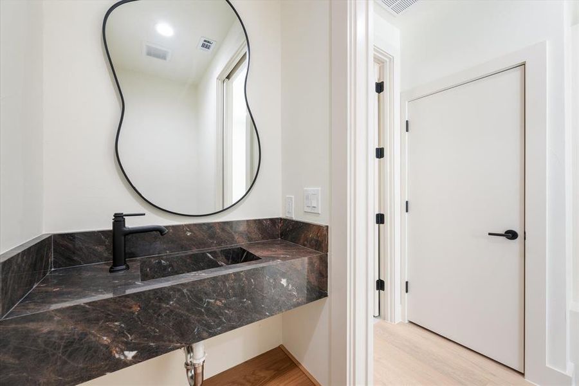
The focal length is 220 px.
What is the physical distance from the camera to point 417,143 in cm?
201

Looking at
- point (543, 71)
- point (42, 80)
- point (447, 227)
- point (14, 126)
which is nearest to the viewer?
point (14, 126)

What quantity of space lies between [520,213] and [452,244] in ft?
1.53

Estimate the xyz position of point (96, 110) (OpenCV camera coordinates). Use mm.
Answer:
(-775, -329, 901)

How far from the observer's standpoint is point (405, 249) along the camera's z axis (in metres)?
2.08

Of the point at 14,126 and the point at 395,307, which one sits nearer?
the point at 14,126

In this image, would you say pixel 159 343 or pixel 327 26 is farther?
pixel 327 26

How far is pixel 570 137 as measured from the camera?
129 centimetres

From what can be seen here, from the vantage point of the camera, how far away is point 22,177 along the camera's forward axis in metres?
0.66

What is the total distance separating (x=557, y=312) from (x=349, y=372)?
136 cm

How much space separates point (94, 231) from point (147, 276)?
0.27 metres

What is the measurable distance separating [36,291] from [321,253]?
3.08ft

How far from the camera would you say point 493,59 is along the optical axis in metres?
1.57

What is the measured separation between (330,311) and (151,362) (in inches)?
30.7

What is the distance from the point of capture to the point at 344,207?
35.8 inches

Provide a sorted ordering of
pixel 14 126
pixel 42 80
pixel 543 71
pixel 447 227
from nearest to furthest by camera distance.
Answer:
pixel 14 126 < pixel 42 80 < pixel 543 71 < pixel 447 227

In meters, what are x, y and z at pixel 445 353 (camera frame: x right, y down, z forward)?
(1.13, 1.17, 1.63)

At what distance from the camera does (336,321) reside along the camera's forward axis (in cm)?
96

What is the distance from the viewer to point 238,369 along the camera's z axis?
1.12m

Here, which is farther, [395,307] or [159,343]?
[395,307]

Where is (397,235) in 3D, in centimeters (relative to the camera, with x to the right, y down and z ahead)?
(100, 39, 206)

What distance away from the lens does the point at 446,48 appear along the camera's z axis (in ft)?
5.94

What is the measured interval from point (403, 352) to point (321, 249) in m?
1.27
